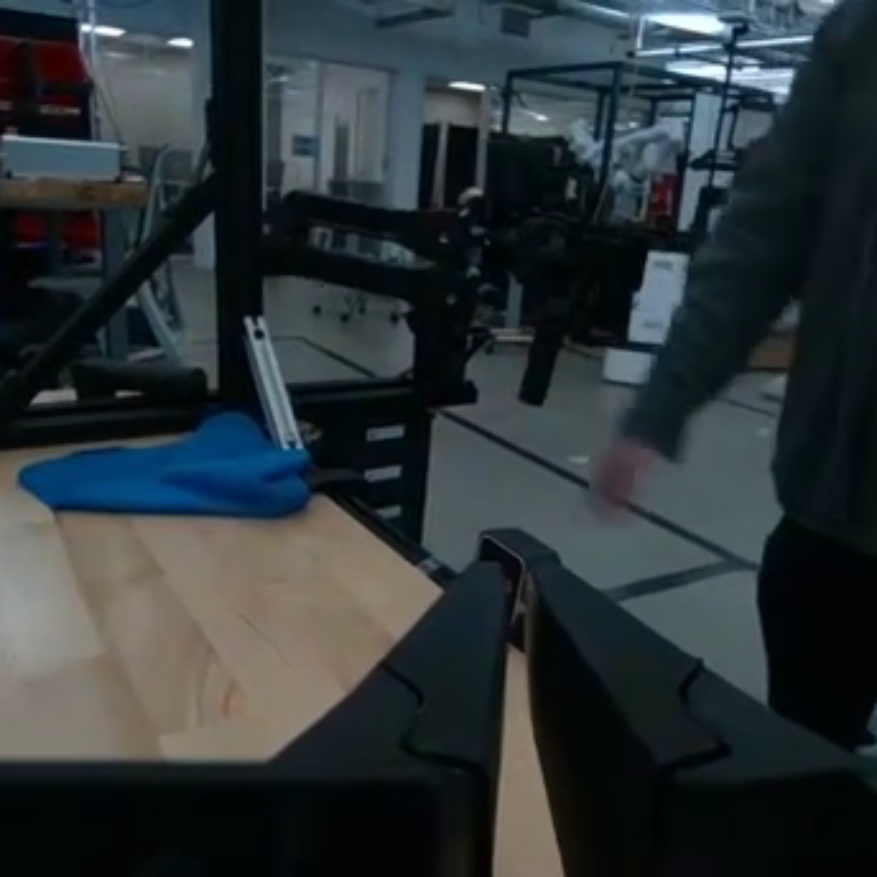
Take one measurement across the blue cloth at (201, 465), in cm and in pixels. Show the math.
Real size ≈ 22.2 cm
Edges: (31, 465), (309, 465)
Size in the image = 309 - 31 = 278 px
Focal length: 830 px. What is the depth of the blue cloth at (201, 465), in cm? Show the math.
Distance from the camera = focal length · real size / size in the image = 830 · 22.2 / 278 = 66.3 cm
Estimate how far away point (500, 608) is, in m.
0.09
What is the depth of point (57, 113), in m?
3.53
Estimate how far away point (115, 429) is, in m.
0.76
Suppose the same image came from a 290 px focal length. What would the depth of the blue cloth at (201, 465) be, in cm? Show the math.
Distance from the camera = focal length · real size / size in the image = 290 · 22.2 / 278 = 23.2 cm
